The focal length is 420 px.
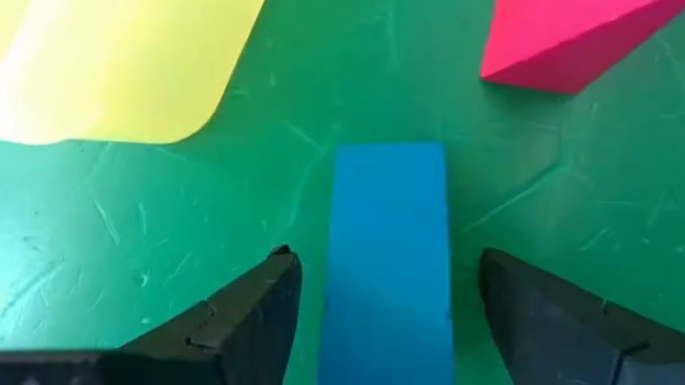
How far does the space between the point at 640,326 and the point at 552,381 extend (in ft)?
0.062

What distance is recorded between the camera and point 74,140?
13.4cm

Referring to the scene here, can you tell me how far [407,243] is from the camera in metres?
0.094

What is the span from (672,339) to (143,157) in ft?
0.441

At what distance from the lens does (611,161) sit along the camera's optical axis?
0.101 m

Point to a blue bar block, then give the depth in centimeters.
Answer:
(386,273), 9.3 centimeters

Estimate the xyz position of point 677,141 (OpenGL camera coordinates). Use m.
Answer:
(0.082, 0.013, -0.098)

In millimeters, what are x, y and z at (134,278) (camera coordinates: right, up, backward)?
(-63, -26, -128)

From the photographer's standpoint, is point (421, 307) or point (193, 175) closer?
point (421, 307)

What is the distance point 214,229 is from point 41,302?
6.4 centimetres

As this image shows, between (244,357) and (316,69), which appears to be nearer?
(244,357)

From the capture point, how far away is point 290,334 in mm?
95

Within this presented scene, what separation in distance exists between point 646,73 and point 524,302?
0.067 meters

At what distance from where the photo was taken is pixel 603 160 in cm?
10.1

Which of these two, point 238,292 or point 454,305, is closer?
point 238,292

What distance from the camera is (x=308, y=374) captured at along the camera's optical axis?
0.380ft

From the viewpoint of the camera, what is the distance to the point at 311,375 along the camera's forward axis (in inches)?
4.55

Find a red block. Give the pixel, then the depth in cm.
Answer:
(582, 17), 7.4 cm

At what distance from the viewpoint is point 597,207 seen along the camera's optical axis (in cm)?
10.2
